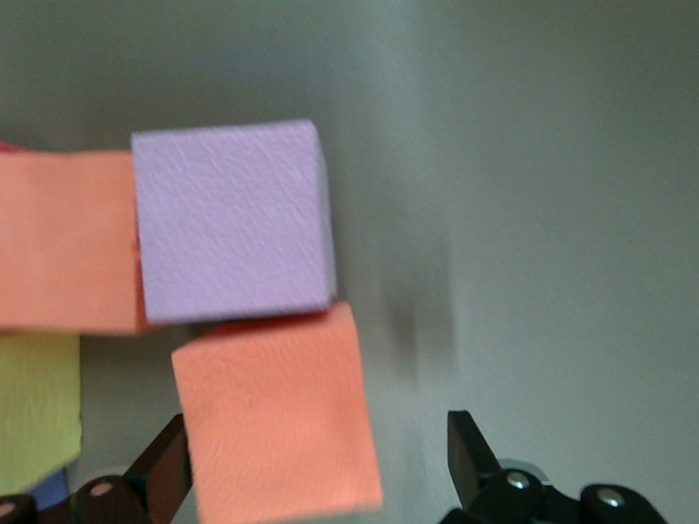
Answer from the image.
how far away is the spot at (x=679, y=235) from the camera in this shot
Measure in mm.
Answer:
roughly 193 millimetres
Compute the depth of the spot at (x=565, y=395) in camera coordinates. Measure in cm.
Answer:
roughly 19.5 centimetres
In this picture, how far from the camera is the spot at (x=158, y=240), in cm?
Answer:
roughly 13.4 centimetres
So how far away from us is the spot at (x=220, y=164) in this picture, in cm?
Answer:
roughly 13.4 centimetres
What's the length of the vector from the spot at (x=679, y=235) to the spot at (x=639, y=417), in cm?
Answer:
roughly 8.7 centimetres
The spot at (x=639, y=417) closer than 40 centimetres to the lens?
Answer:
yes
